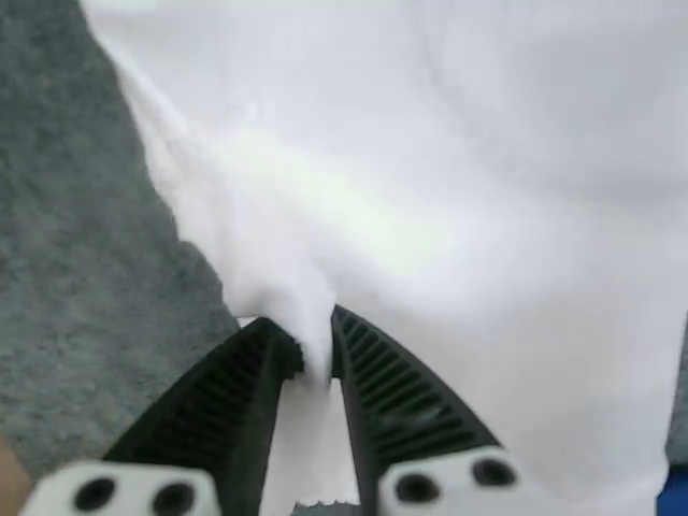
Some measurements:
Q: Judge whether the spot at 42,167 lies more than 30 centimeters away from the camera.
A: No.
Q: Judge whether the spot at 22,333 lies more than 28 centimeters away from the camera.
A: No.
Q: Judge whether the spot at 49,496 lies more than 3.9 centimeters away from the camera.
A: Yes.
Q: Judge whether the spot at 362,366 lies more than 6 centimeters away from the camera.
A: Yes.
Q: Judge whether the spot at 129,91 lies more than 7 centimeters away from the camera.
A: Yes.
